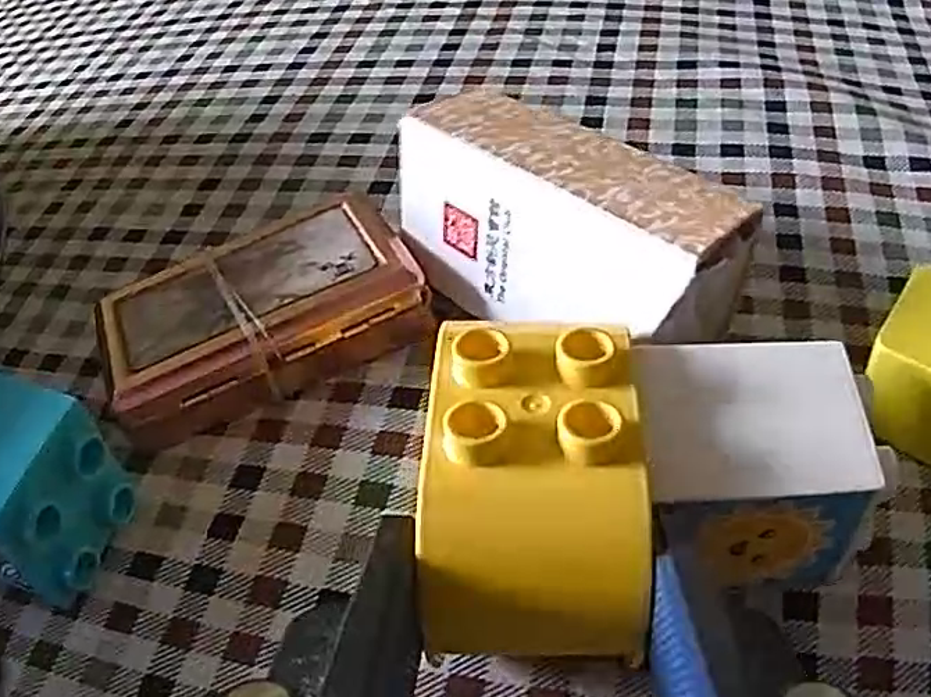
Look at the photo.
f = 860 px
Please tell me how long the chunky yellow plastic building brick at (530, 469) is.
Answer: ~4.8 cm
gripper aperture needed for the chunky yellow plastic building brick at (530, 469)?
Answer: ~3.0 cm
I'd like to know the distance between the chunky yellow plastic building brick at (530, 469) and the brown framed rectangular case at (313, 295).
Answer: ~8.7 cm
